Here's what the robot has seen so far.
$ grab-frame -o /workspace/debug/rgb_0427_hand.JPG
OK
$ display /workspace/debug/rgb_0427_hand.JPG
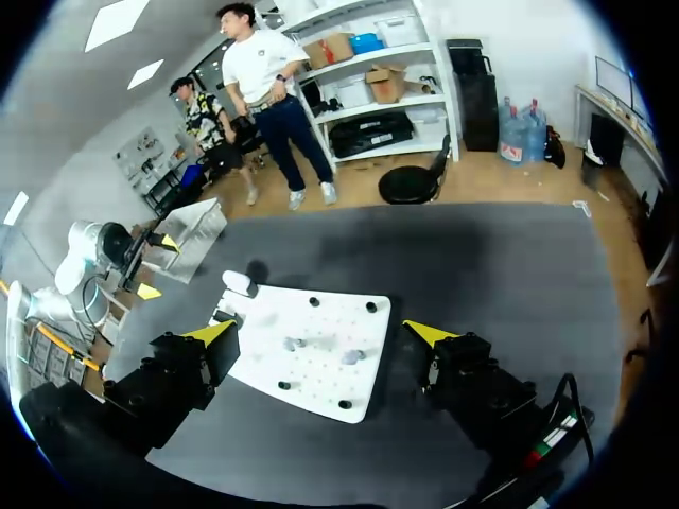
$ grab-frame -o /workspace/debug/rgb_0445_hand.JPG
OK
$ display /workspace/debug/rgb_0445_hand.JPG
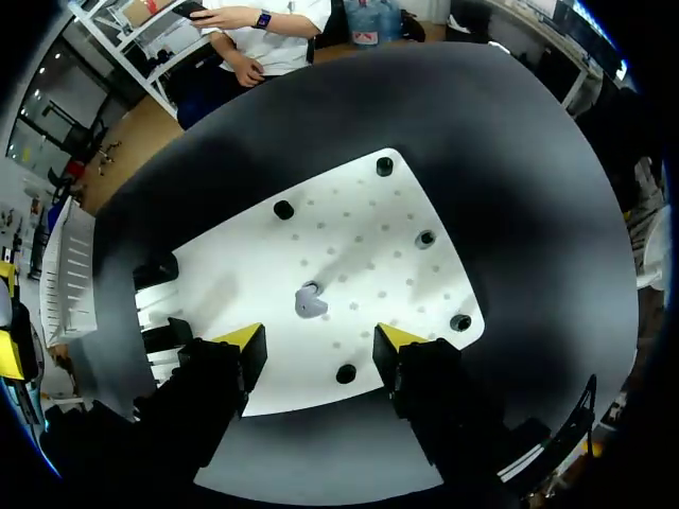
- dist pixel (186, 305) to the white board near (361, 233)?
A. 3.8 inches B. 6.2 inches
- B. 6.2 inches
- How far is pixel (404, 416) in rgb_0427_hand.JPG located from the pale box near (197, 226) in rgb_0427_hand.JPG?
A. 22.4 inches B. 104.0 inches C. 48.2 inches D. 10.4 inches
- A. 22.4 inches
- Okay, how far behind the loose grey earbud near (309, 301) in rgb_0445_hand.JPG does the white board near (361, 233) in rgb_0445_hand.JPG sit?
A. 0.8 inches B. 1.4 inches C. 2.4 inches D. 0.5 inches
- B. 1.4 inches
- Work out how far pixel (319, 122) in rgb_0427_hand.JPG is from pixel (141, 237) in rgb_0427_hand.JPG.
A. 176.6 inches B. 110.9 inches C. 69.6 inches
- C. 69.6 inches
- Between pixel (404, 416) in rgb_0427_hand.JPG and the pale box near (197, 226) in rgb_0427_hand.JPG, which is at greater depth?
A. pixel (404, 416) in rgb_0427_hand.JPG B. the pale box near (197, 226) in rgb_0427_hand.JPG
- B. the pale box near (197, 226) in rgb_0427_hand.JPG
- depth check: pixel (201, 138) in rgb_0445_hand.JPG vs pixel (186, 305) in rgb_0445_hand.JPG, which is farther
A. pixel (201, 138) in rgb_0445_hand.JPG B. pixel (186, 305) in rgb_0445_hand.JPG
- A. pixel (201, 138) in rgb_0445_hand.JPG
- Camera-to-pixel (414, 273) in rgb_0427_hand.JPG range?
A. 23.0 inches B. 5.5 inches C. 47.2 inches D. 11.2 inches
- D. 11.2 inches
